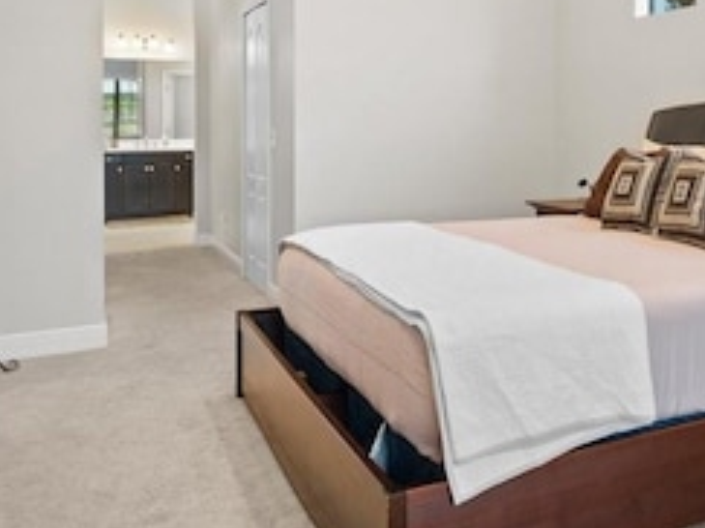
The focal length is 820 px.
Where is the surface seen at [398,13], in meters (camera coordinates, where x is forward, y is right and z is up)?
(5.40, 0.30, 1.67)

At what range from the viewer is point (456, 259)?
2.73 m

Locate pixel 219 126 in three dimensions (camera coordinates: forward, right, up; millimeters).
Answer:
(8386, -1215, 1367)

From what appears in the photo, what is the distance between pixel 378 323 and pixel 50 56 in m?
3.31

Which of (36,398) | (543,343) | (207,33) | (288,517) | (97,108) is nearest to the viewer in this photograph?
(543,343)

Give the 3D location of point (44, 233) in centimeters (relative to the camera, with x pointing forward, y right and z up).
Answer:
(499, -156, 21)

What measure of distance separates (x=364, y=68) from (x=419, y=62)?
1.26 feet

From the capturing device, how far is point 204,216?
29.8 ft

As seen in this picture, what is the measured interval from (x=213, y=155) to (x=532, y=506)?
6983 millimetres

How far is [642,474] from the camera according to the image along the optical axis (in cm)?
216

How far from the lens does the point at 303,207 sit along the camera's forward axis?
17.8 ft

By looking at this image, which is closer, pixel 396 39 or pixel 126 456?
pixel 126 456

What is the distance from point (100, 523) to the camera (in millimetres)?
2872

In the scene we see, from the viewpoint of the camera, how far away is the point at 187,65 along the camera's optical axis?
11.1 meters

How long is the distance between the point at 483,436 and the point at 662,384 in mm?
554

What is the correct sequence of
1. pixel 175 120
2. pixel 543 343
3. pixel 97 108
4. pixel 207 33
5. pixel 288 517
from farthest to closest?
pixel 175 120 > pixel 207 33 > pixel 97 108 > pixel 288 517 > pixel 543 343

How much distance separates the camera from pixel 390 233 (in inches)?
131

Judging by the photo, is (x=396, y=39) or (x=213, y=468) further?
(x=396, y=39)

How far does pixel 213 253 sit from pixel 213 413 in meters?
4.68

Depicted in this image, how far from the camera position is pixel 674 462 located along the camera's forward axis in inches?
85.9

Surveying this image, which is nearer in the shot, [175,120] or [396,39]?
[396,39]

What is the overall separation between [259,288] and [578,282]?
169 inches

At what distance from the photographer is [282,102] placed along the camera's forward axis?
18.5 feet
